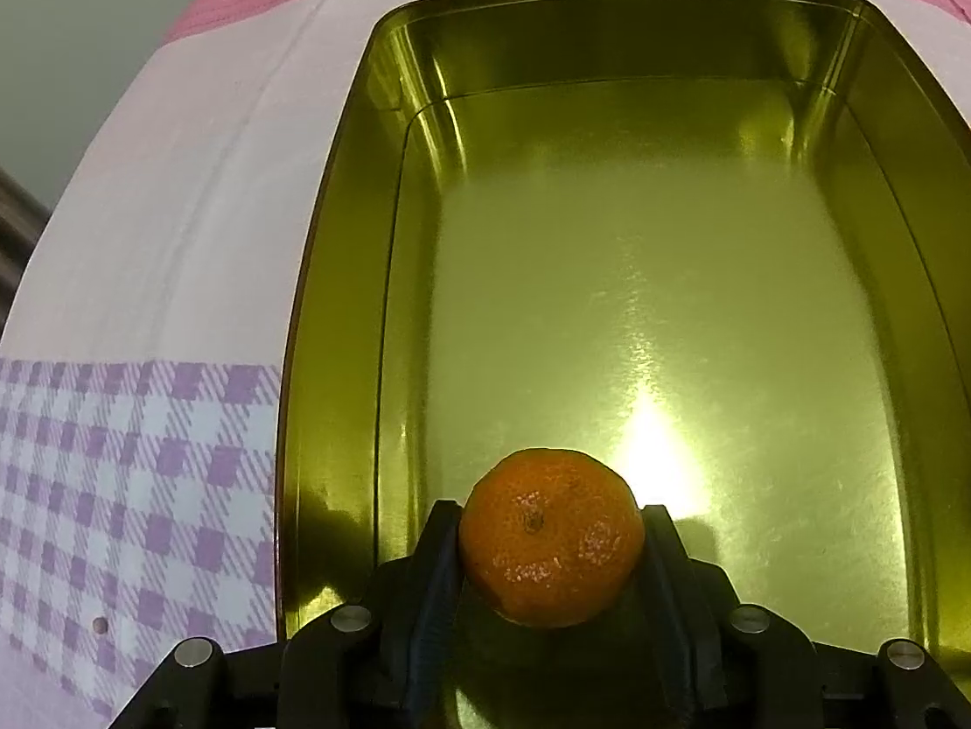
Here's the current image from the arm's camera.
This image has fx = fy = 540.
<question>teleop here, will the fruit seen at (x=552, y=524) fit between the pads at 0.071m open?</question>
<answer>yes</answer>
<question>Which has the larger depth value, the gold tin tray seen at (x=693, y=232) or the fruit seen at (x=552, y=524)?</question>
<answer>the gold tin tray</answer>
